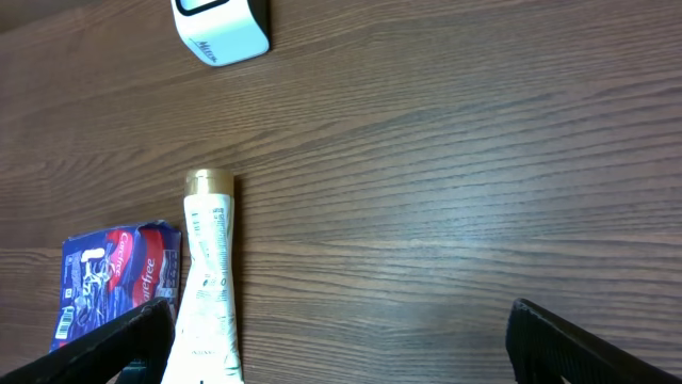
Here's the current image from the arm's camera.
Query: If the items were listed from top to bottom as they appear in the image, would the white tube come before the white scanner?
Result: No
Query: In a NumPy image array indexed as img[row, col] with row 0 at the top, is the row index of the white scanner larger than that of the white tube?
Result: No
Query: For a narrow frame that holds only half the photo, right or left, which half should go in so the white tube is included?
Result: Left
